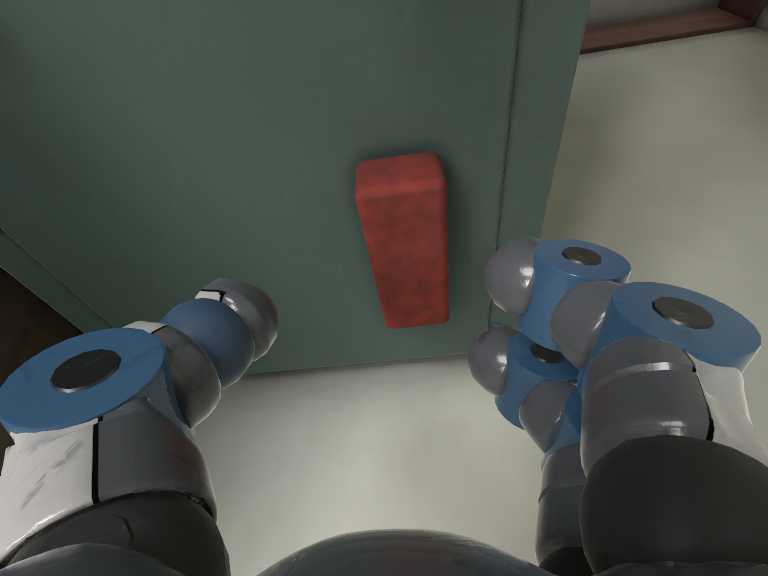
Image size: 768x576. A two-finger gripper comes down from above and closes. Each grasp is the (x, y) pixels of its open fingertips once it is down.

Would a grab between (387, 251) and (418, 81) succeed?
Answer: No

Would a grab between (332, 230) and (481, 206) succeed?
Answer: Yes

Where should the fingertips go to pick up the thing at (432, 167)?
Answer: [[349, 248], [467, 234]]

